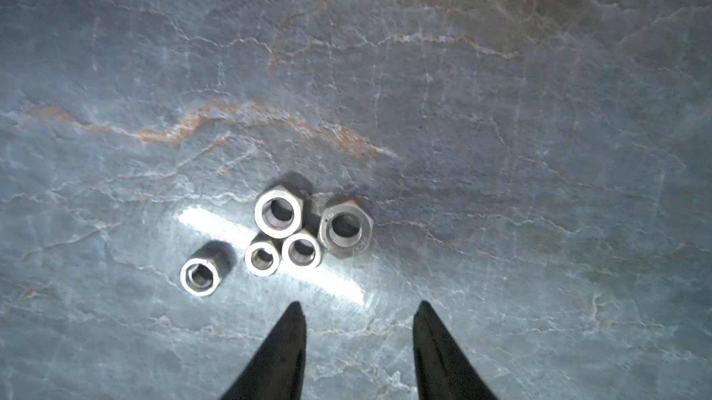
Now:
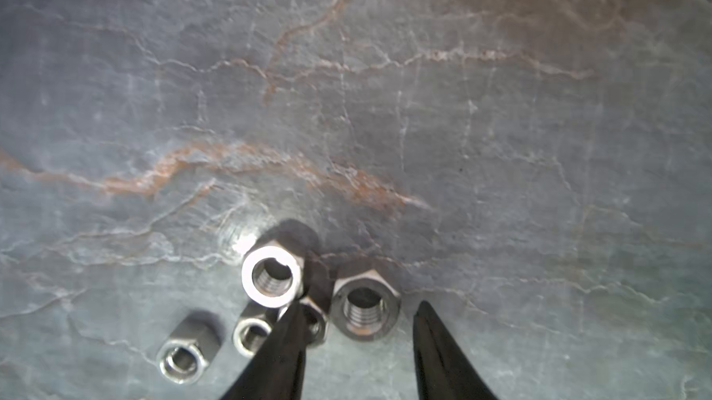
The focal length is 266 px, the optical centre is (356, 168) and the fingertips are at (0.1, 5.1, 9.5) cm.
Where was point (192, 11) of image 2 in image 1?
out of view
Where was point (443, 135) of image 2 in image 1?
[407, 99]
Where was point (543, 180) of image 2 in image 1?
[483, 135]
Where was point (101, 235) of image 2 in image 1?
[136, 177]
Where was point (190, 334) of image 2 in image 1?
[207, 255]
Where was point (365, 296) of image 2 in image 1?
[347, 229]
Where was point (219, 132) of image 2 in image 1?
[234, 94]
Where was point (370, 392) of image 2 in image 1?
[350, 306]
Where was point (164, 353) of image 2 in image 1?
[185, 269]
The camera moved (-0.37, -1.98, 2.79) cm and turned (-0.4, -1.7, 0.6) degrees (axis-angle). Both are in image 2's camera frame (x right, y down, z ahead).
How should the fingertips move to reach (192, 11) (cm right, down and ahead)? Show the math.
Match in image 1: out of view, so can't triangulate
Estimated depth ≈ 8.8 cm
Right of the camera ≈ -5.4 cm
Down from the camera ≈ -4.8 cm
Offset = (right, down, depth) - fingertips = (-5.4, -4.8, 8.8) - (0.1, 5.1, 9.5) = (-5.5, -9.9, -0.7) cm
Would closing now pinch that exact spot? no
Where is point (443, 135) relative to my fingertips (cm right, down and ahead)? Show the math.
Match in image 1: (407, 99)
Lens distortion: small, but non-square pixels can throw off triangulation
Estimated depth ≈ 9.3 cm
Right of the camera = (x - centre x) × depth / focal length = (443 - 356) × 9.3 / 266 = 3.0 cm
Down from the camera = (y - centre y) × depth / focal length = (135 - 168) × 9.3 / 266 = -1.2 cm
Offset = (right, down, depth) - fingertips = (3.0, -1.2, 9.3) - (0.1, 5.1, 9.5) = (2.9, -6.3, -0.2) cm
Would closing now pinch that exact spot? no
